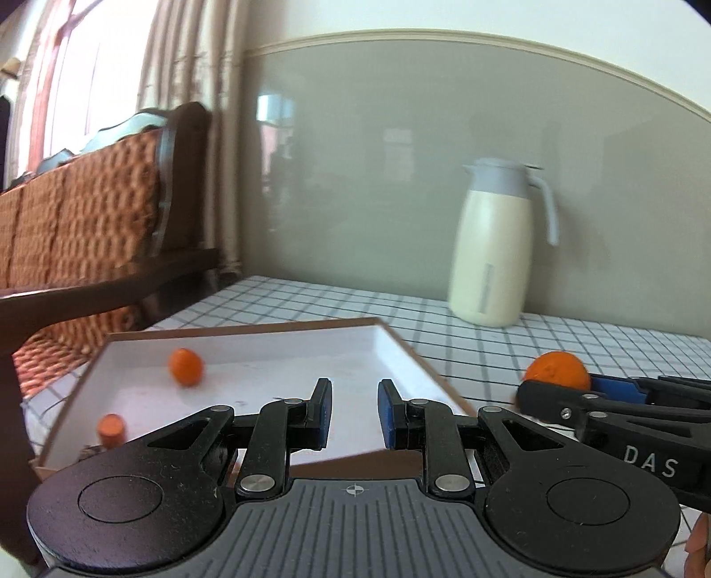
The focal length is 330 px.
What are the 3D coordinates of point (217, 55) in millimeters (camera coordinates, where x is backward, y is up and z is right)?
(-559, 587, -321)

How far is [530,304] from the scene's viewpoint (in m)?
0.613

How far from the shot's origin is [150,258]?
54.6cm

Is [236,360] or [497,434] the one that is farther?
[236,360]

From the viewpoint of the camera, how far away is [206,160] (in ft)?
2.106

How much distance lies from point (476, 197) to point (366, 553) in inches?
20.81

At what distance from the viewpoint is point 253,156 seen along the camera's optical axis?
67.9cm

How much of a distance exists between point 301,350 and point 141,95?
81.5cm

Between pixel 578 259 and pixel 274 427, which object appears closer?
pixel 274 427

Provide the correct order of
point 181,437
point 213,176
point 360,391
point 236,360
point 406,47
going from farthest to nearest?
point 213,176 > point 406,47 > point 236,360 > point 360,391 > point 181,437

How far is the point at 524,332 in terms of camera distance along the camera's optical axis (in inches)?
19.82

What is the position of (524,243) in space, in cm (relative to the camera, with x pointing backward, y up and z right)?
(-47.8, 10.3, 27.2)

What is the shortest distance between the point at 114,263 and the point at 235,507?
2.365 ft

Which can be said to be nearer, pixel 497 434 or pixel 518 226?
pixel 497 434

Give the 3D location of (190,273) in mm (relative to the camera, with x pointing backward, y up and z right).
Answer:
(-642, 72, -348)

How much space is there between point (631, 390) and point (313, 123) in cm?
70.1

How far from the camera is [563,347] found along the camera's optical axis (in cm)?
45.0

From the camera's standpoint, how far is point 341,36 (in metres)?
0.545

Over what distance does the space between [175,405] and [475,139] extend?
0.647 meters

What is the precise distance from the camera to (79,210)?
616 mm

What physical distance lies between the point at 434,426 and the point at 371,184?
618mm

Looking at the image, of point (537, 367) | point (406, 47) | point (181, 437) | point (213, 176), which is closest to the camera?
point (181, 437)

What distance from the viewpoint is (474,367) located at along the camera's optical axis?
0.398 m
